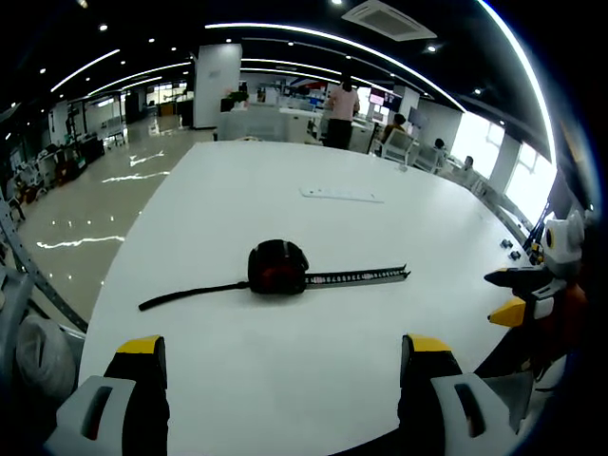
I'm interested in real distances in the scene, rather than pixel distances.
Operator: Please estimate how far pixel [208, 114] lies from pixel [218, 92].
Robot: 2.0 feet
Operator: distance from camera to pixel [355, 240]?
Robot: 1.4 feet
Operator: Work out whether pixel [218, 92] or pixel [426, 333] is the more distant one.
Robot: pixel [218, 92]
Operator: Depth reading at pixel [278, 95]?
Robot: 14.5 feet
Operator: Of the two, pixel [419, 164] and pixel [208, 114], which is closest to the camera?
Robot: pixel [419, 164]
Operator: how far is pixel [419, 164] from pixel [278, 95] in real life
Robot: 13.0 feet
